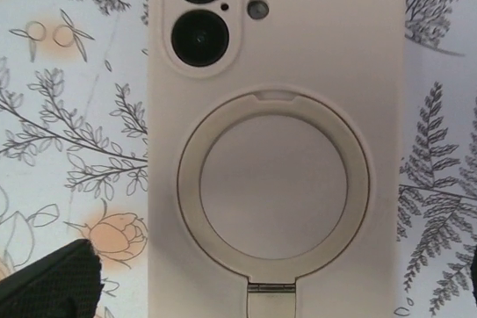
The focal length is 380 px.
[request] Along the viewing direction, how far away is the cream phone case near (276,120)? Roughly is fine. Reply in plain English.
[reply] The z-distance from the camera to the cream phone case is 11 centimetres.
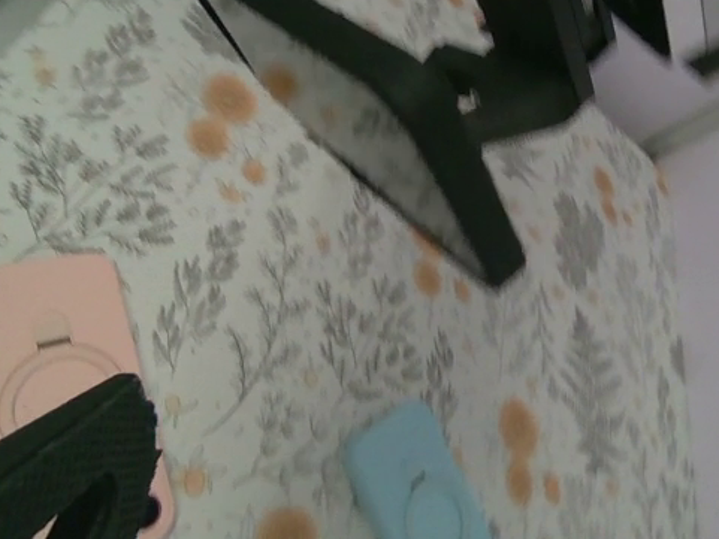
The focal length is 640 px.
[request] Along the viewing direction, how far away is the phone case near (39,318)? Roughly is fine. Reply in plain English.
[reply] The z-distance from the camera to the phone case near (39,318) is 31 centimetres.
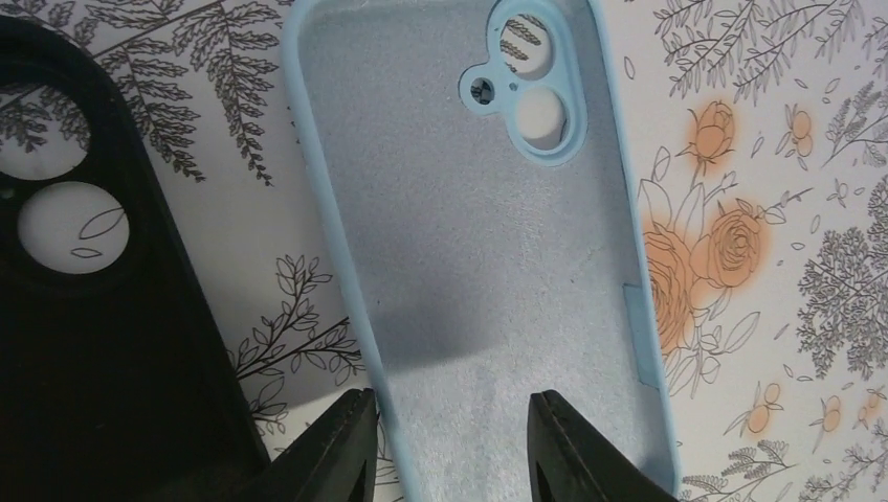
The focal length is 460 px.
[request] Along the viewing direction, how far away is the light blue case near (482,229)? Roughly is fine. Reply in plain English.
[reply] The z-distance from the camera to the light blue case is 11 centimetres.
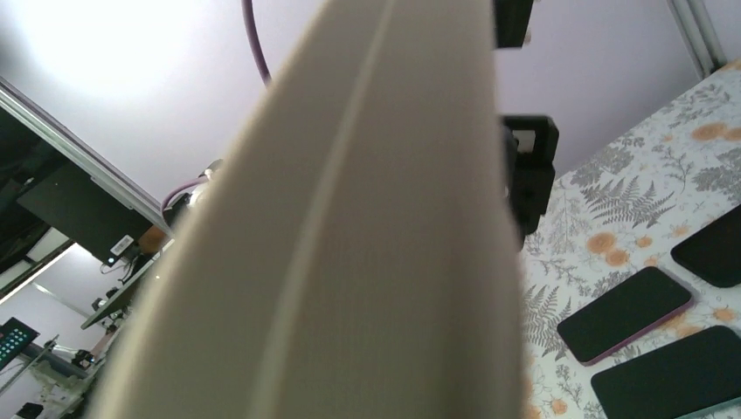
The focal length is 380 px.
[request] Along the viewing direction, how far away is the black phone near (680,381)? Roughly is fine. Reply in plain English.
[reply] The z-distance from the camera to the black phone near (680,381) is 37 centimetres.
